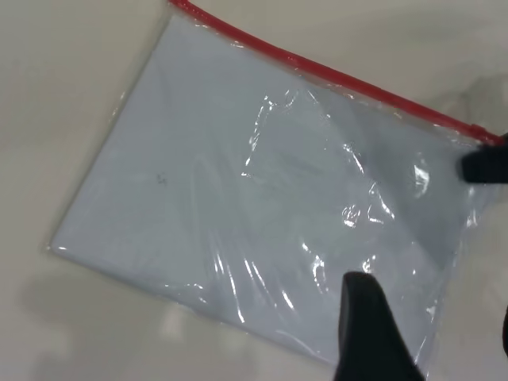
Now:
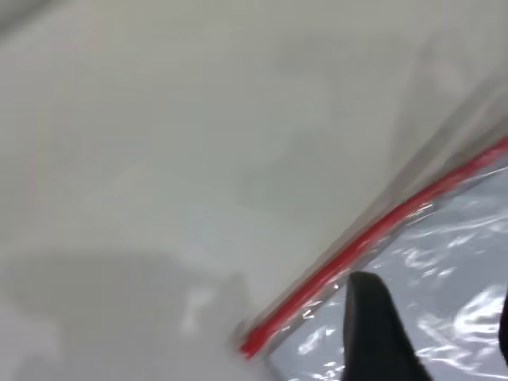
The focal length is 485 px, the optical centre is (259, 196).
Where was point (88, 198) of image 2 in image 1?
[93, 19]
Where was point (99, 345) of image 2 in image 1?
[61, 115]
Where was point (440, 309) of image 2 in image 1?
[319, 204]
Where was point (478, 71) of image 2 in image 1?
[413, 49]
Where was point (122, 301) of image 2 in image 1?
[88, 94]
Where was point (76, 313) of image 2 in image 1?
[54, 87]
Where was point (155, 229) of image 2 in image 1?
[130, 59]
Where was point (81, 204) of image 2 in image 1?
[87, 21]
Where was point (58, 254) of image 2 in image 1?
[59, 45]
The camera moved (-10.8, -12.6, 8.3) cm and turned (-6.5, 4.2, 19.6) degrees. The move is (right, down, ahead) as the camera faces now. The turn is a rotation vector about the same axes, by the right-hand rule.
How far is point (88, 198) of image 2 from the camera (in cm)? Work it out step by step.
In image 1: (93, 19)
Lens distortion: small
Without the rotation = (93, 19) rotated by (6.5, -4.2, -19.6) degrees = (-20, 27)
Parallax in y = 27 - 198 = -171 px
Pixels from centre = 27 - 196 = -169 px
Depth = (focal length * move down - pixels from centre * move ahead) / parallax = (485 * (-12.6) - (-169) * 8.3) / (-171) = (-6111 - (-1402.7)) / (-171) = -4708.3 / (-171) = 27.5 cm
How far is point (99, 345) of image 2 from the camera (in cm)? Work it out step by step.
In image 1: (61, 115)
Lens distortion: small
Without the rotation = (61, 115) rotated by (6.5, -4.2, -19.6) degrees = (-12, 136)
Parallax in y = 136 - 345 = -209 px
Pixels from centre = 136 - 196 = -60 px
Depth = (focal length * move down - pixels from centre * move ahead) / parallax = (485 * (-12.6) - (-60) * 8.3) / (-209) = (-6111 - (-498)) / (-209) = -5613 / (-209) = 26.9 cm
